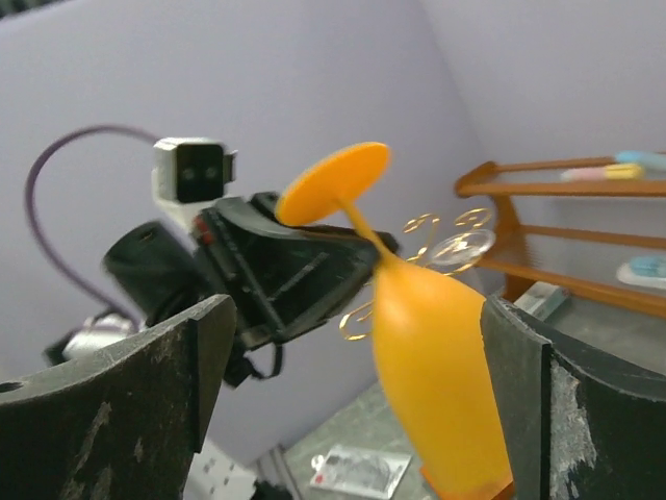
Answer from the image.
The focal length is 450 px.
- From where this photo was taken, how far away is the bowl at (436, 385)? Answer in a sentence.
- It's 20.4 centimetres away.
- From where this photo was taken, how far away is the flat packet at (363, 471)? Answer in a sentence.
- It's 73.5 centimetres away.
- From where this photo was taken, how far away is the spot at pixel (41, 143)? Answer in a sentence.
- It's 78.1 centimetres away.
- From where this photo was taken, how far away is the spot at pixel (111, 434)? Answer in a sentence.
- It's 8.4 centimetres away.
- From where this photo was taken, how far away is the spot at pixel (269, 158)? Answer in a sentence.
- It's 86.8 centimetres away.
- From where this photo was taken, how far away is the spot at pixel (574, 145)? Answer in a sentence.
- It's 77.4 centimetres away.
